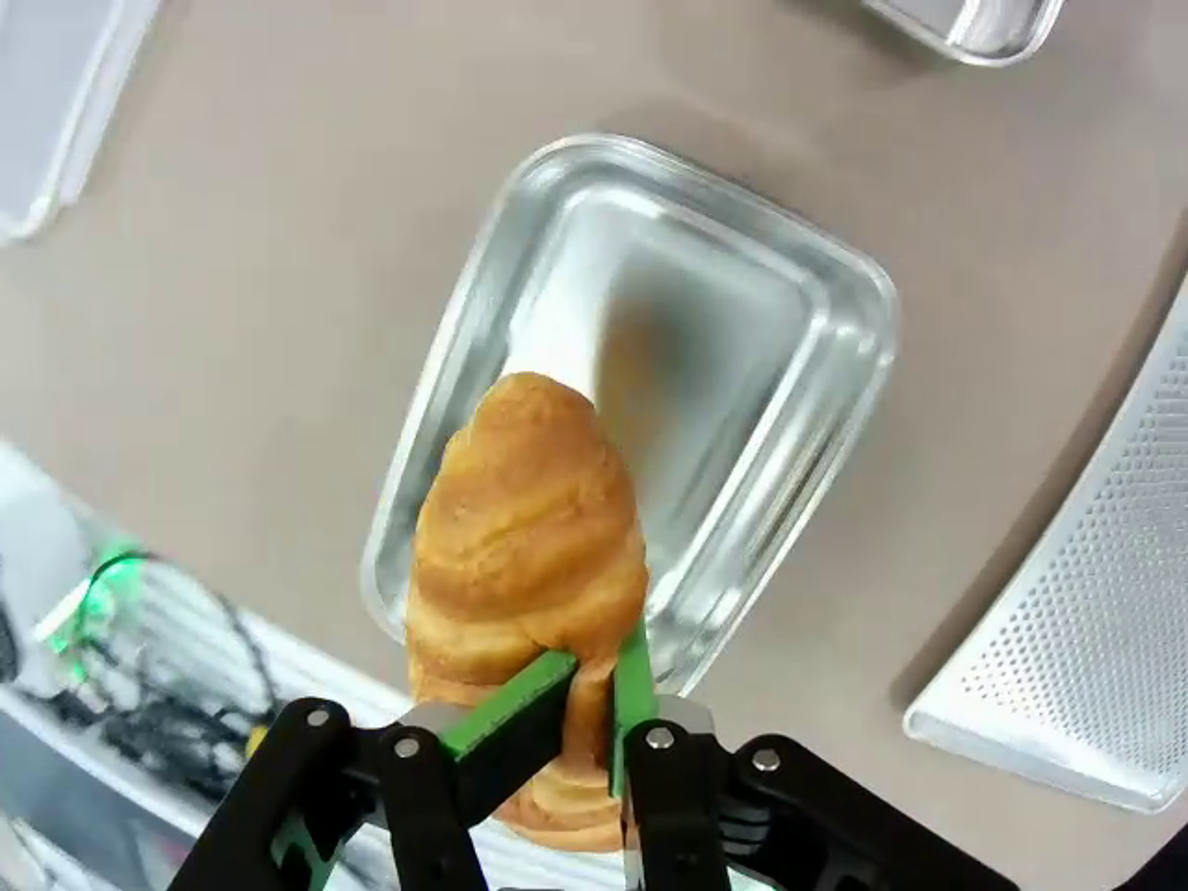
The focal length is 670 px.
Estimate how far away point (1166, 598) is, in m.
0.27
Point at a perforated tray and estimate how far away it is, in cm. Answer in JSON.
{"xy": [1062, 691], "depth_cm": 29.2}
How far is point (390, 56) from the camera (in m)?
0.21
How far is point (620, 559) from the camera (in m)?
0.13
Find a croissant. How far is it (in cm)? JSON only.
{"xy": [529, 567], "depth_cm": 12.4}
